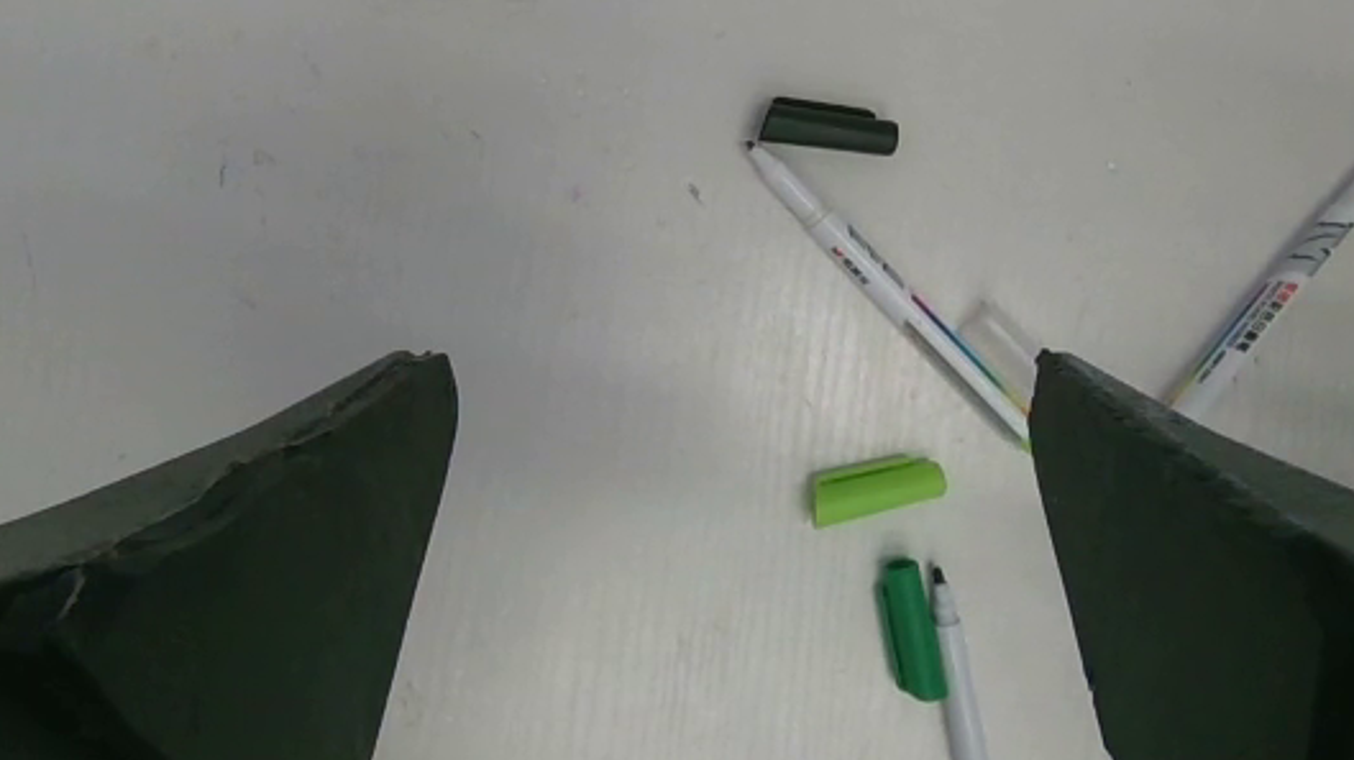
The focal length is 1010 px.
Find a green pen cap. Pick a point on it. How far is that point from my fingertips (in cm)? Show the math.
Where the fingertips would meet: pixel (736, 375), depth ≈ 14.9 cm
Green pen cap: pixel (902, 589), depth ≈ 30.0 cm
Ahead = object depth - fingertip depth = 30.0 - 14.9 = 15.1 cm
Right of the fingertips ≈ 5.0 cm
Down from the fingertips ≈ 8.3 cm
Distance = sqrt(ahead^2 + right^2 + down^2) = sqrt(15.1^2 + 5.0^2 + 8.3^2) = 17.9 cm
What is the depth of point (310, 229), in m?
0.282
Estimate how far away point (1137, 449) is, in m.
0.107
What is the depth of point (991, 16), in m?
0.315
